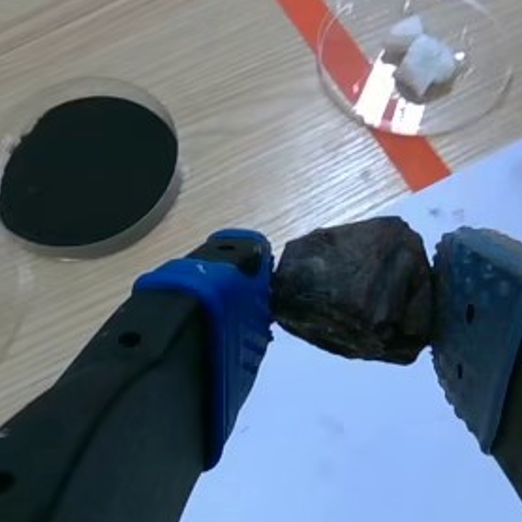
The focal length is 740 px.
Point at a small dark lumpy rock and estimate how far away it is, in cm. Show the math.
Position in the image: (357, 288)
Edge pixels: (273, 291), (432, 291)
Apparent size = 432 - 273 = 159 px
Real size: about 3.0 cm
Distance = focal length * real size / apparent size = 740 * 3.0 / 159 = 14.0 cm
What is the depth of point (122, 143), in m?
0.333
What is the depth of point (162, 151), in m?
0.330
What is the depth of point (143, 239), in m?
0.318
